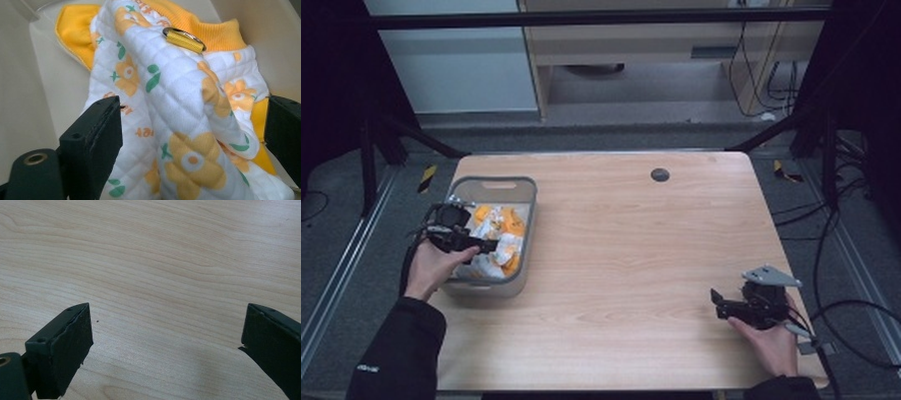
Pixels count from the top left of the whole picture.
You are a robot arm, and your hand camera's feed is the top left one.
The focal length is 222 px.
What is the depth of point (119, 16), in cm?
14.3
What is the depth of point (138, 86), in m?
0.16
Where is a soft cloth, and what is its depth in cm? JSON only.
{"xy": [184, 128], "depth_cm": 9.3}
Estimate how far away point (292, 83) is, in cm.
14.9
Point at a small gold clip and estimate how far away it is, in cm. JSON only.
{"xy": [184, 39], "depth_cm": 11.5}
